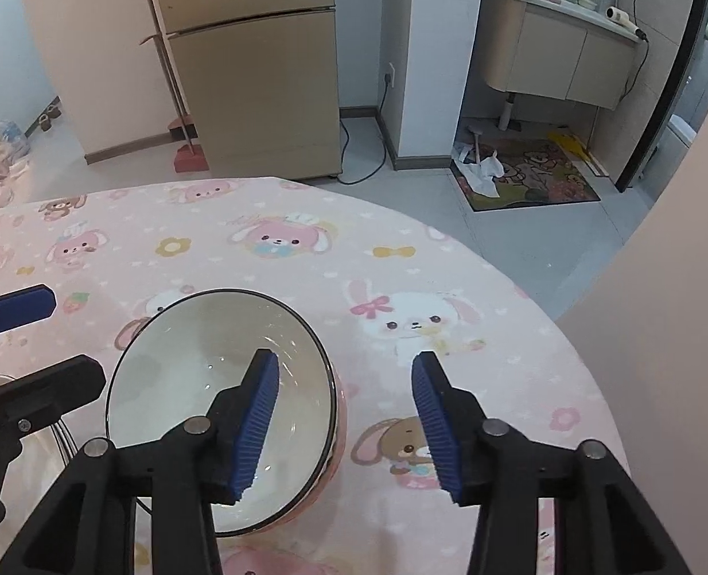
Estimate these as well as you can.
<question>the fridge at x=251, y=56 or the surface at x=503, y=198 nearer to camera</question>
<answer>the fridge at x=251, y=56</answer>
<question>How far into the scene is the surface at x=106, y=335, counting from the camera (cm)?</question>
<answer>That's 24.3 centimeters.</answer>
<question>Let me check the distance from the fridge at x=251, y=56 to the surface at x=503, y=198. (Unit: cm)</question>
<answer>Estimated: 111.1 centimeters.</answer>
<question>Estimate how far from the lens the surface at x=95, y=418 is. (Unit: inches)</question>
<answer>Somewhere near 8.0 inches.</answer>
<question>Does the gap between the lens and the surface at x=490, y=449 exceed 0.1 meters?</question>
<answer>nope</answer>
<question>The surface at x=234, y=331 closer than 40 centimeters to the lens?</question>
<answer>yep</answer>
